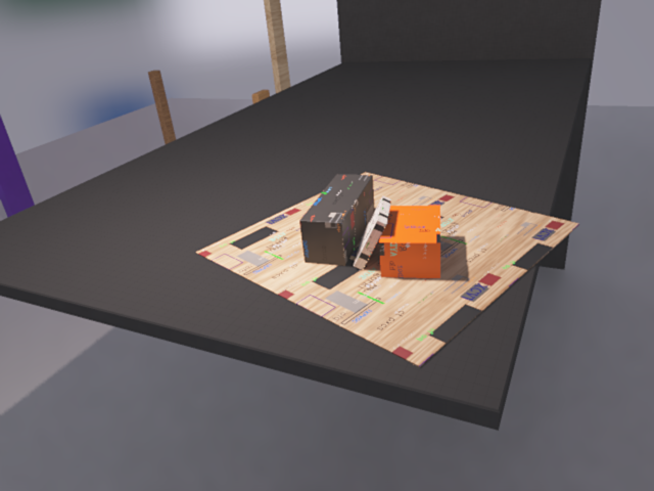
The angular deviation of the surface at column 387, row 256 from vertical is 0°.
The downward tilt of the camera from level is 28°.
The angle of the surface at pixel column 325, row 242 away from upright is 0°.
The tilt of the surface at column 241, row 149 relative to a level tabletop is 0°.
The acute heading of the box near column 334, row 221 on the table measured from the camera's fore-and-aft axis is 21°.
